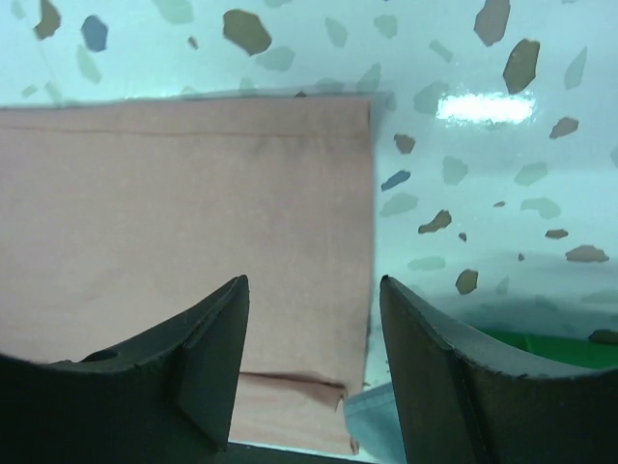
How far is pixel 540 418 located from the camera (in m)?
0.049

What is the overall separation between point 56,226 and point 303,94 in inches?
7.62

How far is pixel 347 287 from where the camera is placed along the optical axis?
242 mm

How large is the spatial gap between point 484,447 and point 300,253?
0.569 feet

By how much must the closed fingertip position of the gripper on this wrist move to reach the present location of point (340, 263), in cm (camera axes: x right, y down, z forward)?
(1.6, -0.3, 8.1)

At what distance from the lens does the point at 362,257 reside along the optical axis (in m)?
0.224

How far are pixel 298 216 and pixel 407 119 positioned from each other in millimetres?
78

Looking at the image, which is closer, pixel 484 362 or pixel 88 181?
pixel 484 362

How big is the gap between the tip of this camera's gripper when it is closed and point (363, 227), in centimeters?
7.1

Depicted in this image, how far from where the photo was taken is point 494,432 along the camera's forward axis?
58mm

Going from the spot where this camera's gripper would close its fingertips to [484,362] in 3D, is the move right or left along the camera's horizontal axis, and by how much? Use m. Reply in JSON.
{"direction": "right", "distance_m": 0.031}

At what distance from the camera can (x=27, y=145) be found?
21.3 centimetres

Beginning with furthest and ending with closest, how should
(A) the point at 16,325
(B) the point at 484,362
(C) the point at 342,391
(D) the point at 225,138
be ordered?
(A) the point at 16,325, (C) the point at 342,391, (D) the point at 225,138, (B) the point at 484,362

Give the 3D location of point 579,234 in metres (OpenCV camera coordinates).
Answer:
(0.134, -0.002, 0.192)

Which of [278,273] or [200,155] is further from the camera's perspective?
[278,273]

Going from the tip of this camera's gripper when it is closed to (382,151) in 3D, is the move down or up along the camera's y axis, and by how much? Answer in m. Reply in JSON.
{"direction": "up", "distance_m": 0.059}

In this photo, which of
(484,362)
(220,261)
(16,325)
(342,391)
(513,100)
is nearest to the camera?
(484,362)

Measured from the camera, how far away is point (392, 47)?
0.153m

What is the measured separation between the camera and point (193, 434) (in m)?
0.083

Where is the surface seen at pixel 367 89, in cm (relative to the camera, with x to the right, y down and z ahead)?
(2.2, -6.5, 16.5)

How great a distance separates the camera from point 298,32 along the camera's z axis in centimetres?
15.5

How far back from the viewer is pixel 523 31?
0.468 ft

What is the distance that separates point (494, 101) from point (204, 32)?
127mm

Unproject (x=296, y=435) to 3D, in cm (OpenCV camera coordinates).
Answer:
(-2.0, 20.0, 38.3)

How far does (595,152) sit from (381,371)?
0.664ft

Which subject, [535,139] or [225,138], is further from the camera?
[225,138]

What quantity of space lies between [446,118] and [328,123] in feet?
0.173
